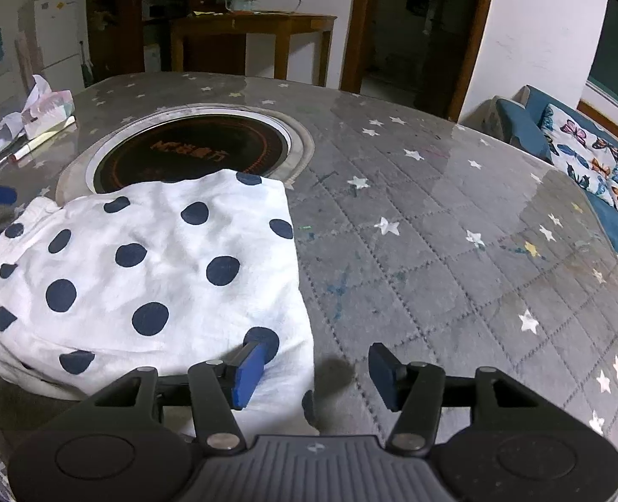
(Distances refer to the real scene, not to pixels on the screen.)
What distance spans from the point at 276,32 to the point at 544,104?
1.619 meters

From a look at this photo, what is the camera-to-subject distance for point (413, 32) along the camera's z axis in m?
2.990

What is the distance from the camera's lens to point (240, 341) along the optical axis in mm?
141

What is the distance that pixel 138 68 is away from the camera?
107.98 inches

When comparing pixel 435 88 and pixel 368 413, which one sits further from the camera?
pixel 435 88

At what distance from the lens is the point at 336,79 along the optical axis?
2.076 metres

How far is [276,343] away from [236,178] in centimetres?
13.1

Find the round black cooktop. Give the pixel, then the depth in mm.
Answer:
(192, 158), 338 mm

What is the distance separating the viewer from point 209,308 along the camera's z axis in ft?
0.480

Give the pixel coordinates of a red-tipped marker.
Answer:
(40, 142)

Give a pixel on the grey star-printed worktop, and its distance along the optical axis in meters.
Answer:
(443, 233), 0.268 meters

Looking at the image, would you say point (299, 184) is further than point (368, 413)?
Yes

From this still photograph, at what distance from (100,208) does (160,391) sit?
0.174m

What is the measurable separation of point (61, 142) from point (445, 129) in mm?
644

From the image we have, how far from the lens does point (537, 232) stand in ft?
0.968

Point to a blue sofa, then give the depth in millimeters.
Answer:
(528, 123), 1172 millimeters

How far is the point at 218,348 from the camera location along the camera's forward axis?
0.136m

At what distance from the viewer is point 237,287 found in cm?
15.7

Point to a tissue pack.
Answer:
(46, 110)

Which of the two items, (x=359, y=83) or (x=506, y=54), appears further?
(x=359, y=83)

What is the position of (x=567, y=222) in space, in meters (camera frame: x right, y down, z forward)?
(0.357, -0.048, 0.327)

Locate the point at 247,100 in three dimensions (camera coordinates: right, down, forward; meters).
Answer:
(-0.102, -0.250, 0.475)
